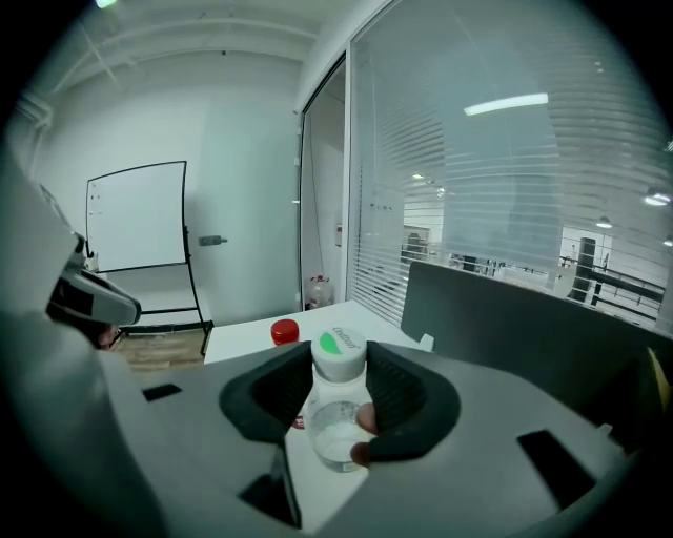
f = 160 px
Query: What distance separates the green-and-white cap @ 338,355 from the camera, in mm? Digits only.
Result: 95
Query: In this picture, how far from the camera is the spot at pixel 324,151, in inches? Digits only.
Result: 69.9
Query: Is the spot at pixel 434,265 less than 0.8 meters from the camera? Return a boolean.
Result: true
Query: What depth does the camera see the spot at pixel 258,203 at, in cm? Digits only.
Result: 127.7
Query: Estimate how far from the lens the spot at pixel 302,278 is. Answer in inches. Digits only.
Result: 64.9
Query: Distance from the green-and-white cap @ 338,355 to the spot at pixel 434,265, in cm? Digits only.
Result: 38.1
